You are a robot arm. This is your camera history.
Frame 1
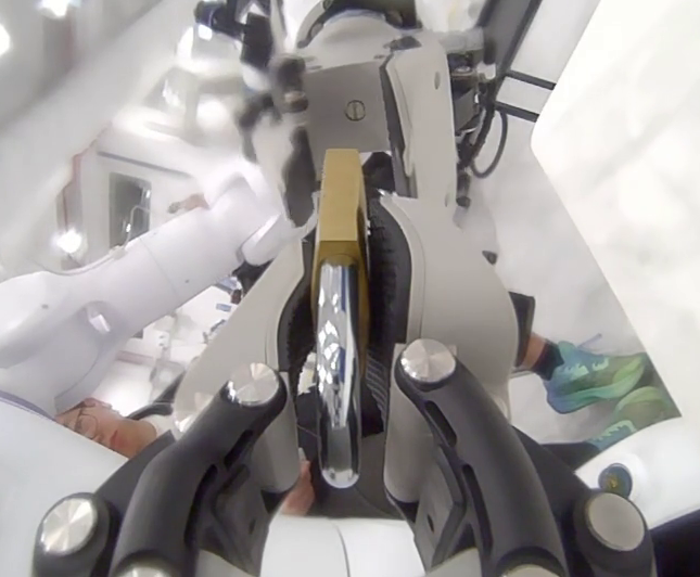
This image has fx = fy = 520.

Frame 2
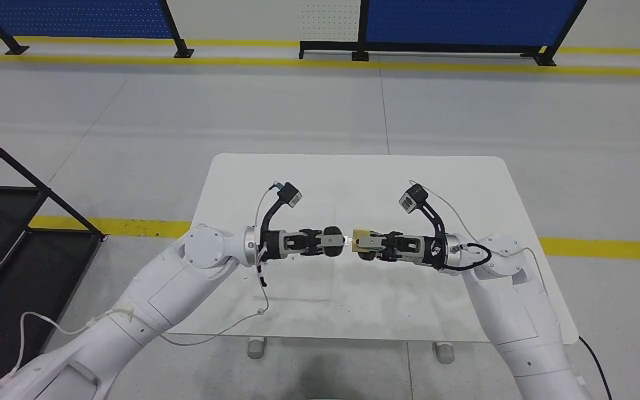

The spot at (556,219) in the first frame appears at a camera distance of two hundred four centimetres.
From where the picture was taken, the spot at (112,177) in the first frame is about five hundred seventeen centimetres away.
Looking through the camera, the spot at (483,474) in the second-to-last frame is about seven centimetres away.
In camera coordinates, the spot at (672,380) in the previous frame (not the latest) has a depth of thirty-three centimetres.
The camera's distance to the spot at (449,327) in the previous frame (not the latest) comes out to eleven centimetres.
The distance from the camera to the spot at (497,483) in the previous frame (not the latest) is seven centimetres.
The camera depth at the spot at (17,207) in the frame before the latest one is four hundred fifteen centimetres.
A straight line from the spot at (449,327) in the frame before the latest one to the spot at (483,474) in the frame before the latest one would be four centimetres long.
